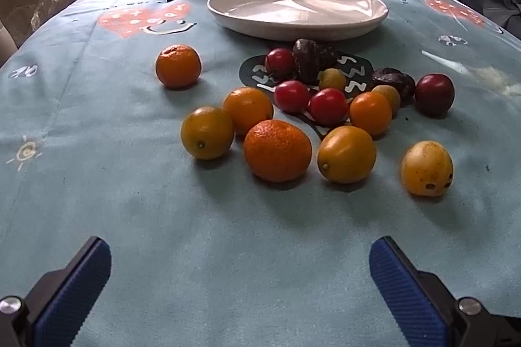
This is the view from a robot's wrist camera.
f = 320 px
> If you subtract the horizontal image position of the large orange mandarin at (277, 151) from that of the dark red plum, measured from the left edge, is the result positive?
Yes.
> If someone pokes the left side of the large orange mandarin at (277, 151) from the camera's perspective, does it slide closer or farther with respect to the dark red plum?
Closer.
> Scrolling through this picture from its upper end, which of the dark red plum or the large orange mandarin at (277, 151) do you come across first?
The dark red plum.
